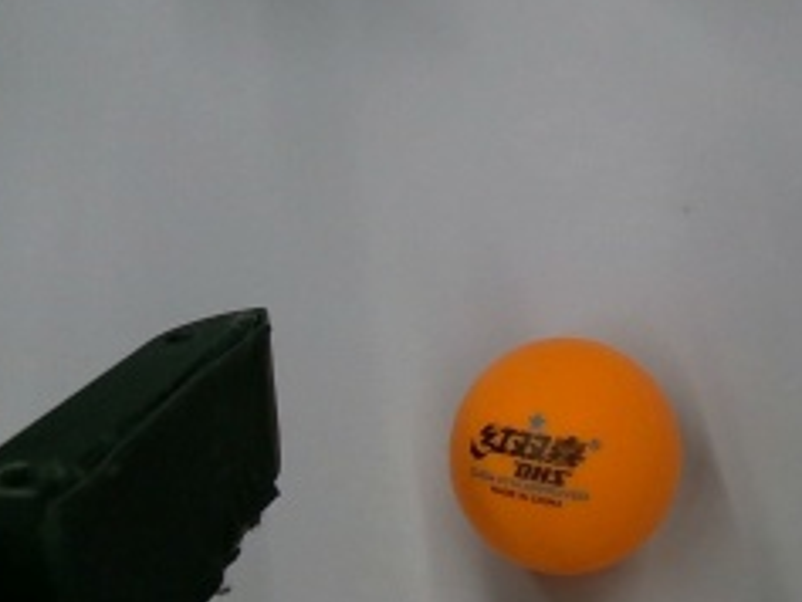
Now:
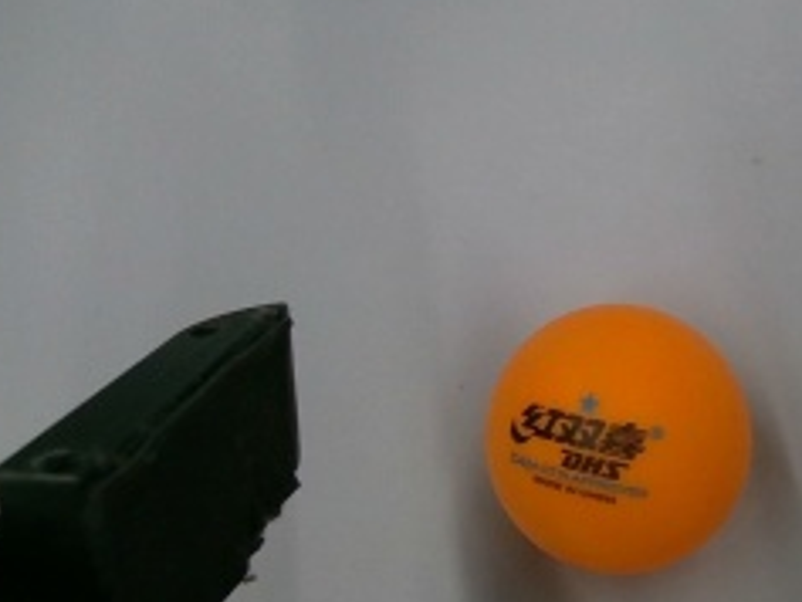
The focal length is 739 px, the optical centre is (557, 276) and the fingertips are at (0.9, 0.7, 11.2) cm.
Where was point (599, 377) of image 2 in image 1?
[546, 399]
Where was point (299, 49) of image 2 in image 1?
[270, 108]
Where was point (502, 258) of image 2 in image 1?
[460, 299]
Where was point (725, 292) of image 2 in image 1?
[660, 325]
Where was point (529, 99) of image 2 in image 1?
[482, 157]
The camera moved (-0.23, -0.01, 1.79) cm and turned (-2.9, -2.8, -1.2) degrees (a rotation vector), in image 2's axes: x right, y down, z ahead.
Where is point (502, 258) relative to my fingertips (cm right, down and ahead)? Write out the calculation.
In image 1: (460, 299)
Lens distortion: small
With the camera's turn undone = (460, 299) rotated by (2.9, 2.8, 1.2) degrees = (496, 260)
Disparity in x = 496 - 502 = -6 px, too small to triangulate
Estimated depth: about 14.8 cm
Right of the camera = (x - centre x) * depth / focal length = (502 - 557) * 14.8 / 739 = -1.1 cm
Down from the camera = (y - centre y) * depth / focal length = (258 - 276) * 14.8 / 739 = -0.4 cm
Offset = (right, down, depth) - fingertips = (-1.1, -0.4, 14.8) - (0.9, 0.7, 11.2) = (-2.0, -1.1, 3.6) cm
Would closing now pinch that exact spot? no
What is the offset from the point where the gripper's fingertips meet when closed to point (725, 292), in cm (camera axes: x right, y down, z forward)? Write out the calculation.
In image 1: (660, 325)
Lens distortion: small
With the camera's turn undone = (660, 325) rotated by (2.9, 2.8, 1.2) degrees = (696, 290)
Disparity in x = 696 - 725 = -29 px
Pixels from centre = 696 - 557 = 139 px
Depth = (focal length * move right - pixels from centre * move ahead) / disparity = (739 * (-0.23) - 139 * 1.79) / (-29) = (-169.97 - 248.81) / (-29) = -418.78 / (-29) = 14.4 cm
Right of the camera = (x - centre x) * depth / focal length = (725 - 557) * 14.4 / 739 = 3.3 cm
Down from the camera = (y - centre y) * depth / focal length = (292 - 276) * 14.4 / 739 = 0.3 cm
Offset = (right, down, depth) - fingertips = (3.3, 0.3, 14.4) - (0.9, 0.7, 11.2) = (2.4, -0.4, 3.2) cm
Would closing now pinch that exact spot? no
